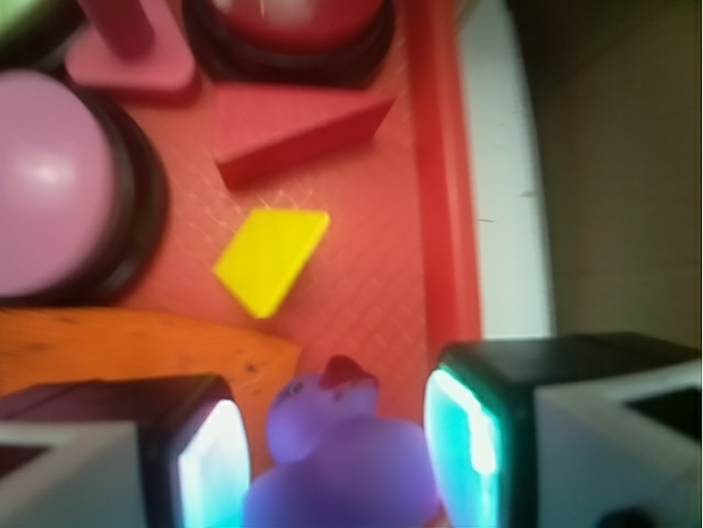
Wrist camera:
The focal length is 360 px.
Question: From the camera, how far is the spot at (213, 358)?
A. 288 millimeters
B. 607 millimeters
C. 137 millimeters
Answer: C. 137 millimeters

